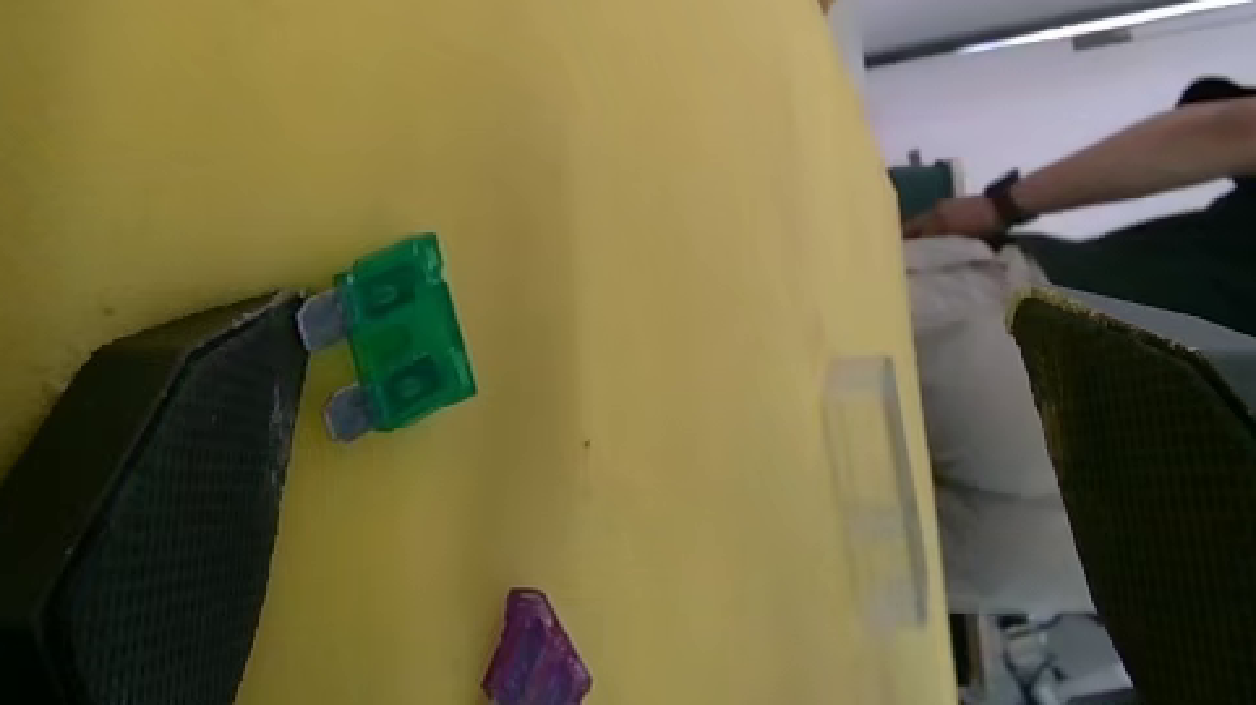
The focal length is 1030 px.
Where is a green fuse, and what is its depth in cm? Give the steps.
Pixel: (392, 338)
Edges: (360, 260), (411, 425)
Size in pixels = √((411 − 360)² + (425 − 260)²) = 173 px
Real size ≈ 1.9 cm
Depth = focal length × real size ÷ size in pixels = 1030 × 1.9 ÷ 173 = 11.3 cm
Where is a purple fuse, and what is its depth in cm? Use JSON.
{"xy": [536, 677], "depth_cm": 13.9}
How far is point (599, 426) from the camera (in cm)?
18.0
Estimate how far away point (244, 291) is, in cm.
10.6
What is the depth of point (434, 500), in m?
0.131
